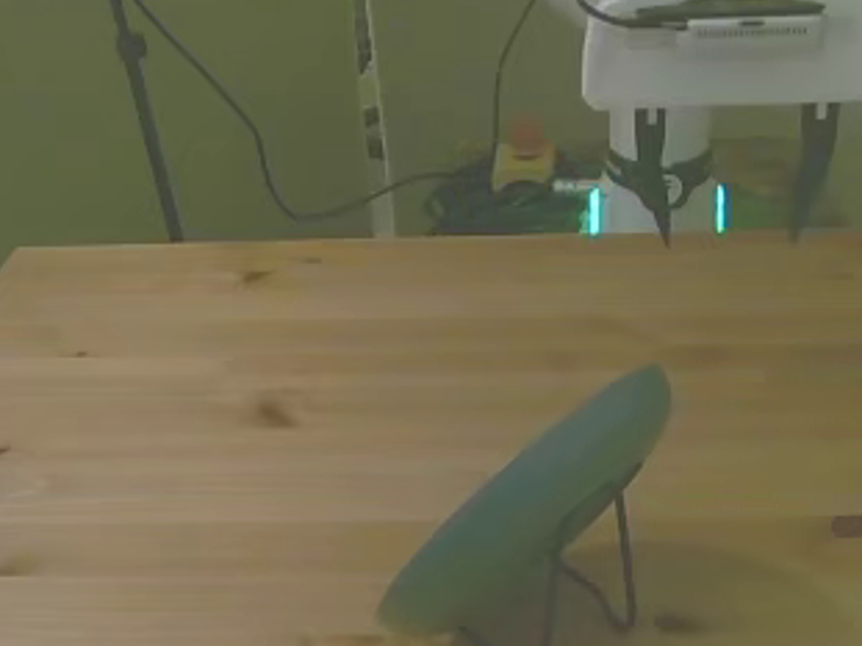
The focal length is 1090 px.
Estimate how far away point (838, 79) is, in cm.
67.0
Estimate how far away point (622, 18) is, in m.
0.665
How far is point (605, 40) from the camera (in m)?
0.671
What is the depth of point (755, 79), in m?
0.675
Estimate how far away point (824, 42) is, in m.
0.662
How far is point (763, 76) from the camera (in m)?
0.674
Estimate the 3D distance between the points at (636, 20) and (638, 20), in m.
0.002
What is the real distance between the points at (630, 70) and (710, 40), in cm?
5.2
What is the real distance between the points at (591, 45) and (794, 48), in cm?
12.3
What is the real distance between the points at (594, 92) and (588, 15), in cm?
4.9
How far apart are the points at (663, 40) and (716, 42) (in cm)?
3.2
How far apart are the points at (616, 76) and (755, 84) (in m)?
0.086
